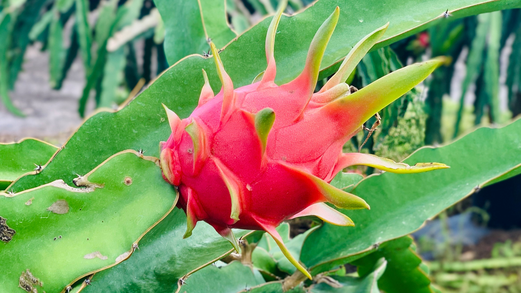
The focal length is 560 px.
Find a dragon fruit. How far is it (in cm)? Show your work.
Location: (279, 142)
Edges: (179, 198), (439, 59)
Size in the image = sqrt((439 - 179)^2 + (198 - 59)^2) = 295 px
Real size ≈ 16.5 cm
Distance from the camera = focal length * real size / size in the image = 560 * 16.5 / 295 = 31.3 cm
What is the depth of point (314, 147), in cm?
31.0
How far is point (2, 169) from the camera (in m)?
0.432
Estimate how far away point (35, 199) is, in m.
0.331
